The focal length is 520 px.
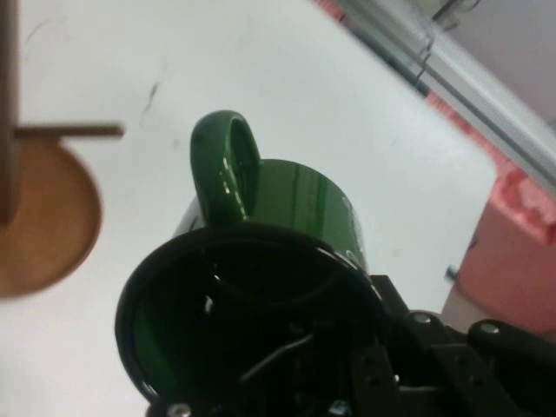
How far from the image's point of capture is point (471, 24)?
1.00m

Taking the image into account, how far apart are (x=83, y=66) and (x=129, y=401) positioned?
0.30m

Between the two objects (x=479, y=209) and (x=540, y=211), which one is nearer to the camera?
(x=479, y=209)

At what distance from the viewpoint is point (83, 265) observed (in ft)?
1.39

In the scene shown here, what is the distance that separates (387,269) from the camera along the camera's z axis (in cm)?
55.9

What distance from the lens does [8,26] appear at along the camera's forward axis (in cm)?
21.7

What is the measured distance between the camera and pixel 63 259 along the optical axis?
41.4cm

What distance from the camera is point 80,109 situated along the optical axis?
1.571ft

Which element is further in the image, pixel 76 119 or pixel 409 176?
pixel 409 176

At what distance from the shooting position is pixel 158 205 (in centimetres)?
47.3

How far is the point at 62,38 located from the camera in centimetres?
50.2

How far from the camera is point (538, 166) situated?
0.90 m

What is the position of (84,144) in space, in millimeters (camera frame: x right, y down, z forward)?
(-171, -56, 467)

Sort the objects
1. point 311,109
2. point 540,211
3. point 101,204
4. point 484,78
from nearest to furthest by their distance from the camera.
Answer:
point 101,204, point 311,109, point 484,78, point 540,211

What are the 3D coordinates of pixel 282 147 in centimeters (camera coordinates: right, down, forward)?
(0.5, -6.5, 56.5)

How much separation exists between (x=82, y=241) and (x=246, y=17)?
1.112 feet

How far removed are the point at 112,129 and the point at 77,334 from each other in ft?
0.61

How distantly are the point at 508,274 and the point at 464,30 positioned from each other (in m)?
0.51

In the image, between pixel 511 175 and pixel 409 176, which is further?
pixel 511 175

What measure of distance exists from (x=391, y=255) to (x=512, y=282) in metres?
0.69

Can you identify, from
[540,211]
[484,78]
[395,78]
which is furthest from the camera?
[540,211]

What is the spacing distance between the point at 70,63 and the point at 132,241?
183 millimetres

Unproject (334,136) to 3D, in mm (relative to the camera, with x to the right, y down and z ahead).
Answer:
(65, -82, 605)
